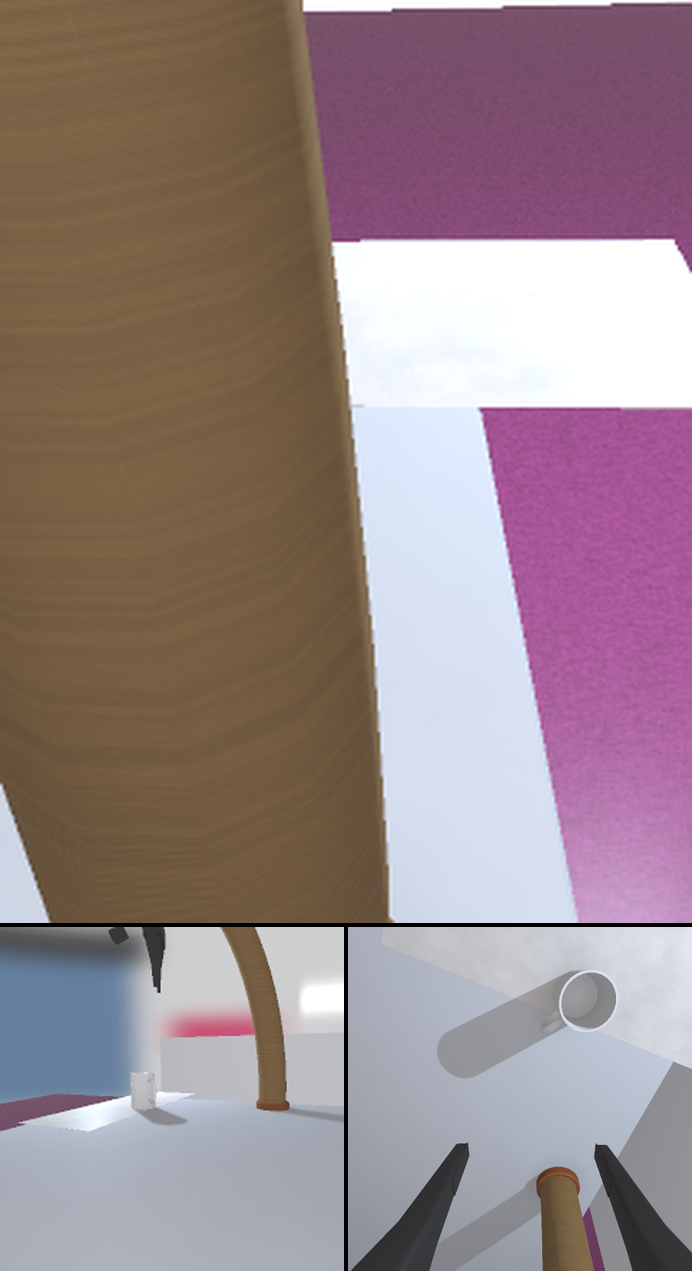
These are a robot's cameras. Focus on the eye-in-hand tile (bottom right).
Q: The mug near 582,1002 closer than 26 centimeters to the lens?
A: no
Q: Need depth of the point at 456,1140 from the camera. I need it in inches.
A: It's about 21.2 inches away.
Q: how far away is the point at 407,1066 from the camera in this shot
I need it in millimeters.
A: I'd say 476 millimeters.
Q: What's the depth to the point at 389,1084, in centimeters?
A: I'd say 49.2 centimeters.
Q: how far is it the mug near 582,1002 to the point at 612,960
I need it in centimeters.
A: Best guess: 7.0 centimeters.
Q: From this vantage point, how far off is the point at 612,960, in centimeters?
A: The camera is 39.4 centimeters from the point at 612,960.
